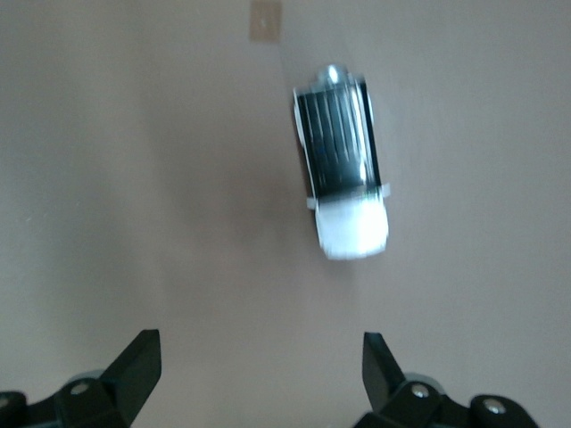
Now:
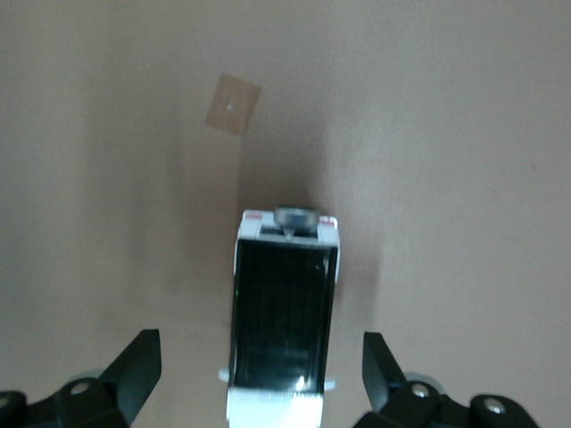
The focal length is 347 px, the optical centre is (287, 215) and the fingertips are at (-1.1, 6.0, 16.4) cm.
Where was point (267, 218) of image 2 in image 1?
[311, 84]
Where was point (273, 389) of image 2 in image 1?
[345, 189]
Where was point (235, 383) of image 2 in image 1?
[319, 192]
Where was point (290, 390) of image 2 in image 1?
[358, 183]
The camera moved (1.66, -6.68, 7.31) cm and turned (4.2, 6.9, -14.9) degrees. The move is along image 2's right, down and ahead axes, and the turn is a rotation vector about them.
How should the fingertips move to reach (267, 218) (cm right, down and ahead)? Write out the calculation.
Same point in image 1: (311, 84)
Lens distortion: small
Without the rotation = (311, 84) rotated by (-4.2, -6.9, 14.9) degrees = (298, 118)
Parallax in y = 118 − 218 = -100 px
Pixels from centre = 118 − 215 = -97 px
Depth = (focal length × move down − pixels from centre × move ahead) / parallax = (347 × (-6.68) − (-97) × 7.31) / (-100) = (-2317.96 − (-709.07)) / (-100) = -1608.89 / (-100) = 16.1 cm
Right of the camera = (x − centre x) × depth / focal length = (267 − 287) × 16.1 / 347 = -0.9 cm
Down from the camera = (y − centre y) × depth / focal length = (218 − 215) × 16.1 / 347 = 0.1 cm
Offset = (right, down, depth) − fingertips = (-0.9, 0.1, 16.1) − (-1.1, 6.0, 16.4) = (0.2, -5.9, -0.3) cm
Between the fingers? no
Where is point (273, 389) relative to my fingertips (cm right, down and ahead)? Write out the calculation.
Same point in image 1: (345, 189)
Lens distortion: small
Without the rotation = (345, 189) rotated by (-4.2, -6.9, 14.9) degrees = (304, 225)
Parallax in y = 225 − 389 = -164 px
Pixels from centre = 225 − 215 = 10 px
Depth = (focal length × move down − pixels from centre × move ahead) / parallax = (347 × (-6.68) − 10 × 7.31) / (-164) = (-2317.96 − 73.1) / (-164) = -2391.06 / (-164) = 14.6 cm
Right of the camera = (x − centre x) × depth / focal length = (273 − 287) × 14.6 / 347 = -0.6 cm
Down from the camera = (y − centre y) × depth / focal length = (389 − 215) × 14.6 / 347 = 7.3 cm
Offset = (right, down, depth) − fingertips = (-0.6, 7.3, 14.6) − (-1.1, 6.0, 16.4) = (0.5, 1.3, -1.8) cm
Between the fingers? maybe
